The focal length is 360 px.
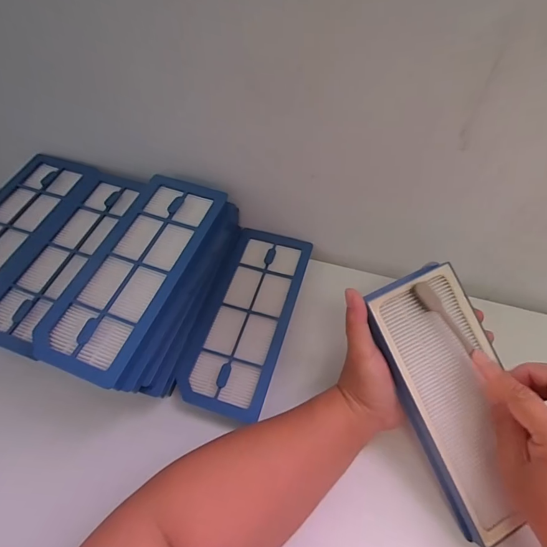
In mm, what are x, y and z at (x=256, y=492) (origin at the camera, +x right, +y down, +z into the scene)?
(-12, 154, 251)

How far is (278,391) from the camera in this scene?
34.9cm

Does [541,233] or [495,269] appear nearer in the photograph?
[541,233]

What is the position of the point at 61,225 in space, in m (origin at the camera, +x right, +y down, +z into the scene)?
(-0.223, -0.051, 0.376)

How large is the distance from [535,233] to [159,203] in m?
0.351

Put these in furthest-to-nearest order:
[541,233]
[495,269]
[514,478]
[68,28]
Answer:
[68,28] → [495,269] → [541,233] → [514,478]

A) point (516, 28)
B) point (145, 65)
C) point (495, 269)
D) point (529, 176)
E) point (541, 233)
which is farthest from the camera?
point (145, 65)

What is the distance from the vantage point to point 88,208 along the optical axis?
380mm

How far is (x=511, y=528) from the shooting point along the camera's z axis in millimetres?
267

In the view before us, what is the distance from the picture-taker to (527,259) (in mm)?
341

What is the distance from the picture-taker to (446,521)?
289 mm

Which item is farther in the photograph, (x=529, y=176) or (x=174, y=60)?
(x=174, y=60)

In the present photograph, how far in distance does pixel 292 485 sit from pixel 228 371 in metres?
0.118

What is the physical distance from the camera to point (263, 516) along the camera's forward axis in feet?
0.814

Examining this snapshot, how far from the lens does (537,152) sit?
0.845 ft

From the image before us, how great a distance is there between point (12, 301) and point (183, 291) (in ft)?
0.543

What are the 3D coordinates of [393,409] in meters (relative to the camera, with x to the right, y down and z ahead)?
(0.096, 0.109, 0.284)

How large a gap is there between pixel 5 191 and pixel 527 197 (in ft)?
1.731

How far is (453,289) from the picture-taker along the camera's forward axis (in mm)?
297

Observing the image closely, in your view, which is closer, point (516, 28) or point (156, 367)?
point (516, 28)

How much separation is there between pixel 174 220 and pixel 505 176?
11.36 inches

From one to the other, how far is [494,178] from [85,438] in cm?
57.3

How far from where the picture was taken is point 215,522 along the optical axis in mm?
240
